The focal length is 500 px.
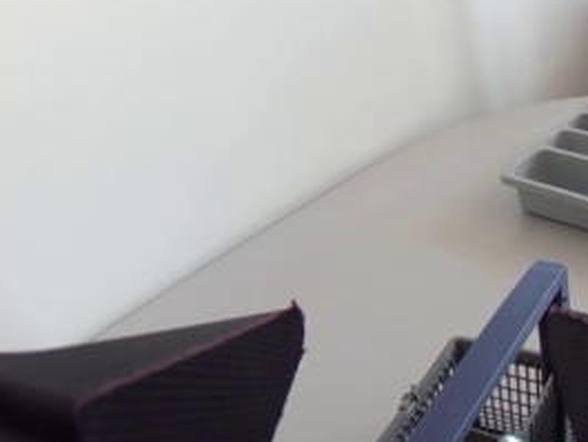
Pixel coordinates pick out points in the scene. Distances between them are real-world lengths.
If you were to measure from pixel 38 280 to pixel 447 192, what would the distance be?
1.932ft

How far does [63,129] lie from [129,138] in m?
0.093

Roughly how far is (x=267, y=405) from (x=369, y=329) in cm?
44.8

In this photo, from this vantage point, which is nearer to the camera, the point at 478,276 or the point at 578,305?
the point at 578,305

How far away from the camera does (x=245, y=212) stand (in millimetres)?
760

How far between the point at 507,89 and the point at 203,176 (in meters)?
0.675

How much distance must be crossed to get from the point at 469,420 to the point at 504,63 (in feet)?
3.153

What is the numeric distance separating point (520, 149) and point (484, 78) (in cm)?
27.6

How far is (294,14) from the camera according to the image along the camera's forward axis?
27.39 inches

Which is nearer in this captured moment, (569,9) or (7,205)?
(7,205)

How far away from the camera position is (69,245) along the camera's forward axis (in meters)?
0.637

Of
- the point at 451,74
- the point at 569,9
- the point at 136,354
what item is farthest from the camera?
the point at 569,9

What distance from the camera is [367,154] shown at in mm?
841

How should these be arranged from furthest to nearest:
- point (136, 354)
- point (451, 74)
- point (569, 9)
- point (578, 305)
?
point (569, 9) → point (451, 74) → point (578, 305) → point (136, 354)

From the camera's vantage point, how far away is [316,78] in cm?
75.0

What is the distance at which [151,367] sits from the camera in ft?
0.196

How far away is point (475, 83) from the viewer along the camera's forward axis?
924 millimetres

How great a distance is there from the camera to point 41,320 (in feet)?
2.093

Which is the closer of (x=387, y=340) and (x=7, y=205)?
(x=387, y=340)

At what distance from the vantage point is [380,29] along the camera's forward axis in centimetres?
77.7

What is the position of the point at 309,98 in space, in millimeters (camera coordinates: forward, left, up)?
(755, -20, 185)

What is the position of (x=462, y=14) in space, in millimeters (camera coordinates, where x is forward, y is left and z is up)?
(852, -305, 392)

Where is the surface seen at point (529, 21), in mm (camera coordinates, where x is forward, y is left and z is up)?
(951, -499, 442)
